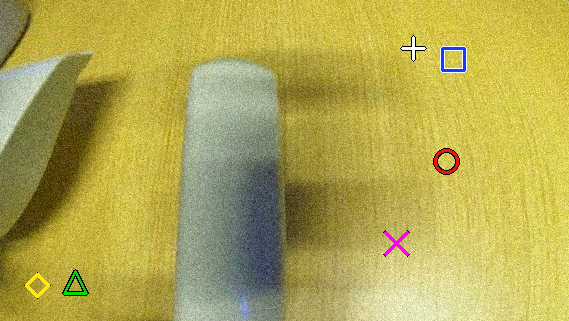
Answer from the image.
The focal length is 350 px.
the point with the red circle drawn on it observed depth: 18.4 centimeters
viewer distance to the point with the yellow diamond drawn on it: 16.6 centimeters
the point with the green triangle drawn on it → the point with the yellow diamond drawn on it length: 3.6 centimeters
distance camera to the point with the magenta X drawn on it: 16.7 centimeters
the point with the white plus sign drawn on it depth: 21.2 centimeters
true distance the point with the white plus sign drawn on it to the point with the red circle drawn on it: 9.2 centimeters
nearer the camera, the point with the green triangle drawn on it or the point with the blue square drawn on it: The point with the green triangle drawn on it
